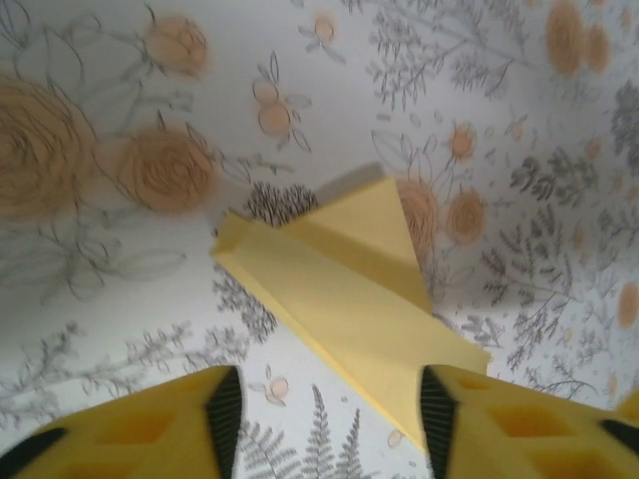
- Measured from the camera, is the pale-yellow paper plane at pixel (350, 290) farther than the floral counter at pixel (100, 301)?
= yes
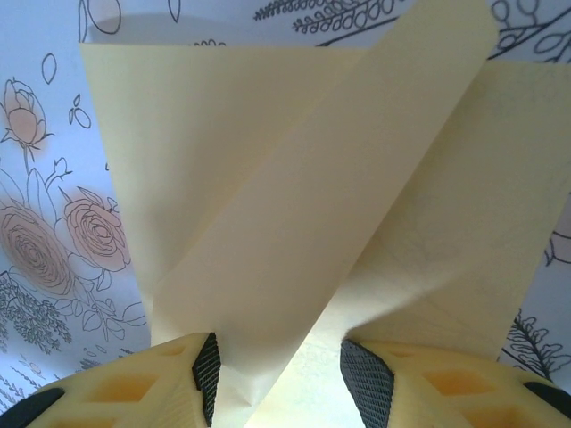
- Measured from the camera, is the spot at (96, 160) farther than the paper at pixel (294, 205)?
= yes
